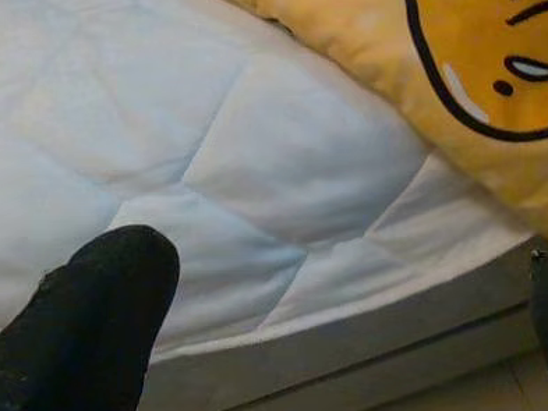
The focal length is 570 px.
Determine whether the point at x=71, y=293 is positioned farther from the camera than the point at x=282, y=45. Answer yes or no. no
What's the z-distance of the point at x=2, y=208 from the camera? 13.0 inches
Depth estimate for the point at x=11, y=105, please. 13.9 inches
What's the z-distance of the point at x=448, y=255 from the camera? 14.1 inches
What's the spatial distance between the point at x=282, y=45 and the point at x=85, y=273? 10.7 inches
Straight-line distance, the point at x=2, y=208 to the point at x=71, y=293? 11.3 inches
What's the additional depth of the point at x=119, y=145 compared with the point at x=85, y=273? 10.0 inches
